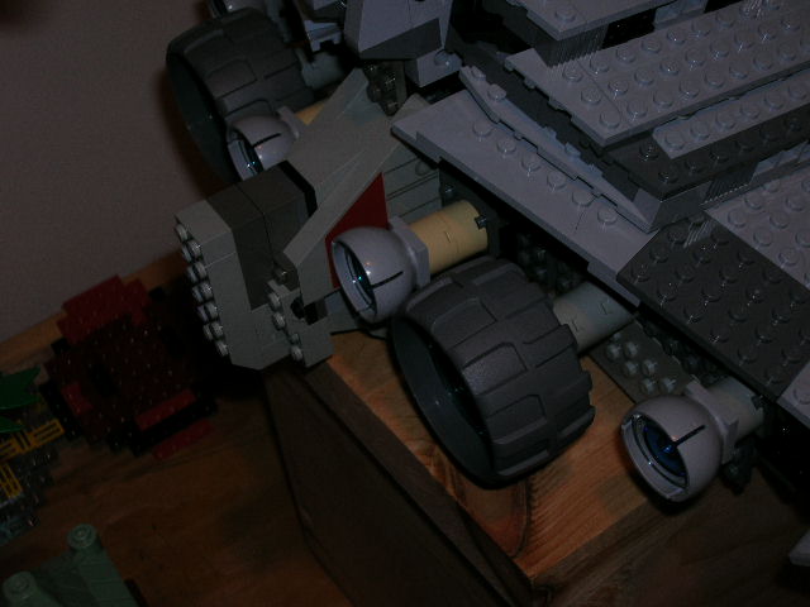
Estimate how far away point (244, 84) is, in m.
0.424
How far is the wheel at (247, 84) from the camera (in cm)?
43.9
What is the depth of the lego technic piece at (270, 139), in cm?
41.1
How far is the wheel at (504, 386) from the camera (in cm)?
35.7
